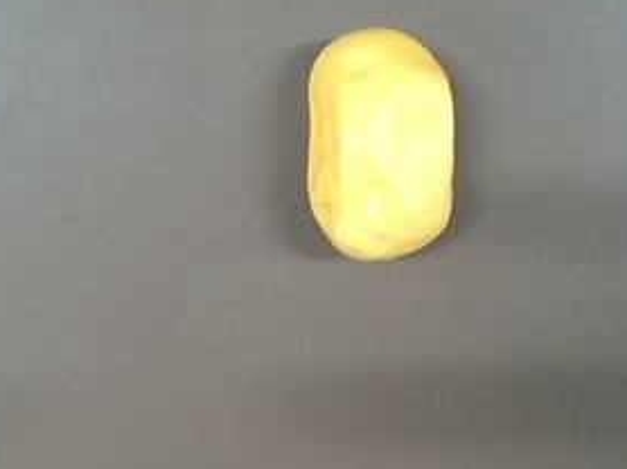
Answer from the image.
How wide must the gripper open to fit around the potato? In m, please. Roughly 0.057 m.
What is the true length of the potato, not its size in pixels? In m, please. Roughly 0.090 m.
